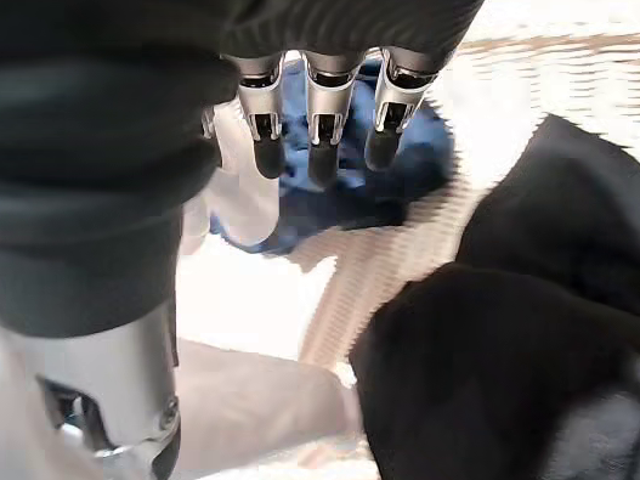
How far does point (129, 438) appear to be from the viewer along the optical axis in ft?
0.246

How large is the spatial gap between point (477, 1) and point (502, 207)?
0.174m

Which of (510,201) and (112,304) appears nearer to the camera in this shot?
(112,304)

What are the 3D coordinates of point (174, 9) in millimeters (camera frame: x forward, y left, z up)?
(44, 16, 26)

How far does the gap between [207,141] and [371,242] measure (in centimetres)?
28.5

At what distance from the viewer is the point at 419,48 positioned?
8.5 centimetres

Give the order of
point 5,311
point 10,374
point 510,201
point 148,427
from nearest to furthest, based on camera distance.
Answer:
point 5,311
point 148,427
point 10,374
point 510,201

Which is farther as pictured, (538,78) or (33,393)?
(538,78)

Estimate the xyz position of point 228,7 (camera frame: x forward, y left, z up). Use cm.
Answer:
(5.1, 1.2, 2.9)

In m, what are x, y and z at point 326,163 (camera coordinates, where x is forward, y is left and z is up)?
(0.187, -0.002, 0.036)

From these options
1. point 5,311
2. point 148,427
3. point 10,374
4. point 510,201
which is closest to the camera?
point 5,311

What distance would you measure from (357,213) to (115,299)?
0.858ft

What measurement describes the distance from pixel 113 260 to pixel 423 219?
28.5 cm

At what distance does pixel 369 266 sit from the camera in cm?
33.7

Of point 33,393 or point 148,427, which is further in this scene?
point 33,393

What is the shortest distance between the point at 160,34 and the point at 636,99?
27.4 centimetres

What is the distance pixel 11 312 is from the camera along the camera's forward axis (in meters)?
0.055

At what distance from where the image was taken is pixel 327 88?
0.147 meters

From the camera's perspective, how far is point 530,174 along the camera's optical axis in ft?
0.748

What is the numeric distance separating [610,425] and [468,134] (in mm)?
218

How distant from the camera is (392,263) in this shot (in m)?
0.326

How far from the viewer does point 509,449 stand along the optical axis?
0.127 m

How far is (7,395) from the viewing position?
119mm
